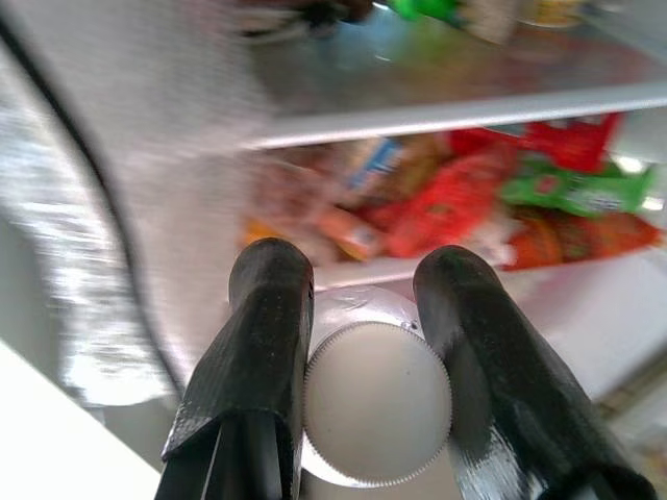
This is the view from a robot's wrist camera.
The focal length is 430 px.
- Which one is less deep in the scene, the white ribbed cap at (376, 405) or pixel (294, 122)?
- the white ribbed cap at (376, 405)
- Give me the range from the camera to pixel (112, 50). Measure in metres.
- approx. 0.224 m
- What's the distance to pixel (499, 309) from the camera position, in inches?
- approx. 2.9 in
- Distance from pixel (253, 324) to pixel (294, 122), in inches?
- approx. 14.2 in
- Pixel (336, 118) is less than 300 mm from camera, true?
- no
